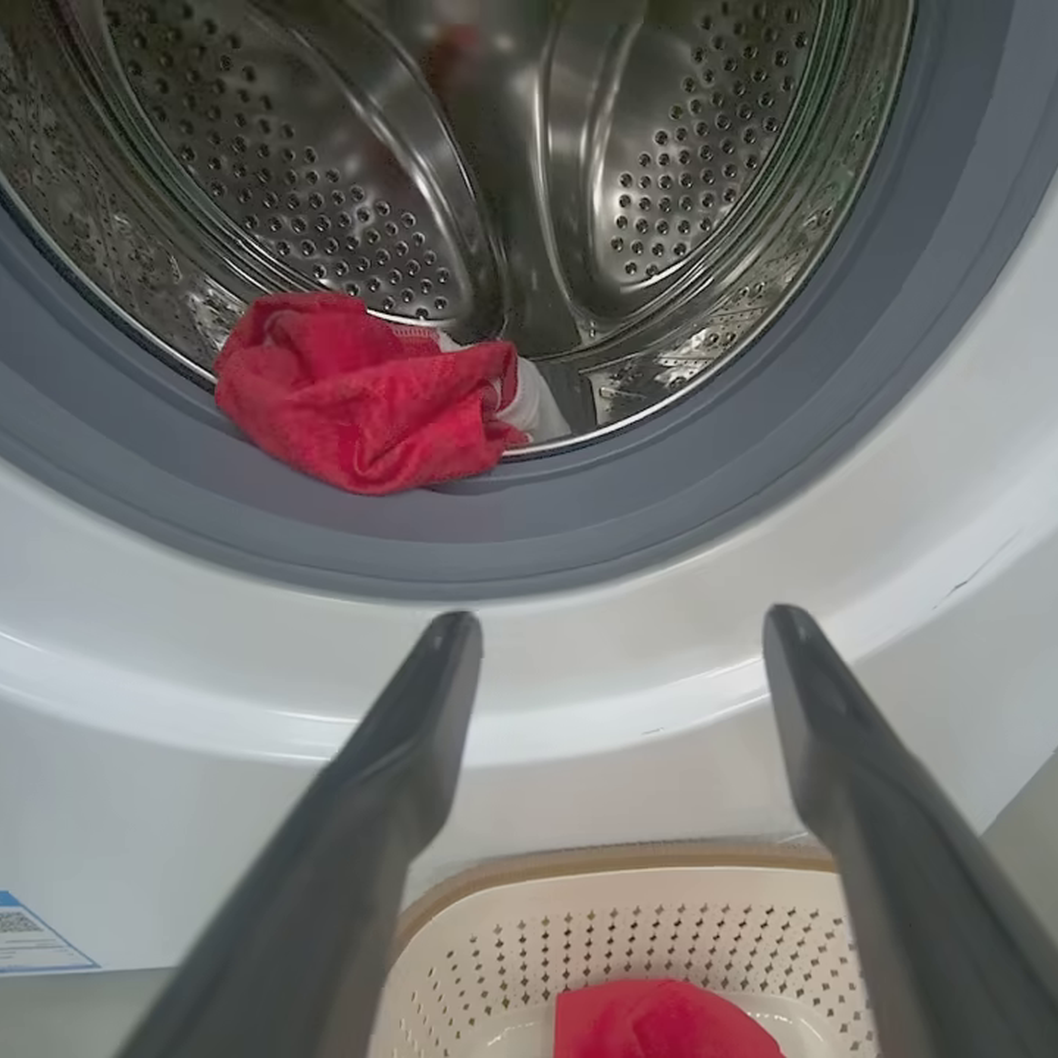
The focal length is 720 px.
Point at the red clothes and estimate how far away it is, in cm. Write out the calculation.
Pixel: (356, 394)
Edge pixels: (217, 356), (524, 444)
Span in the image = sqrt((524 - 217)**2 + (444 - 356)**2) = 319 px
True span ~ 12.2 cm
Depth = focal length * true span / span in the image = 720 * 12.2 / 319 = 27.5 cm
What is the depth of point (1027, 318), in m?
0.220
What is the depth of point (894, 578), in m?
0.278
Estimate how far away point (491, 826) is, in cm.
34.2
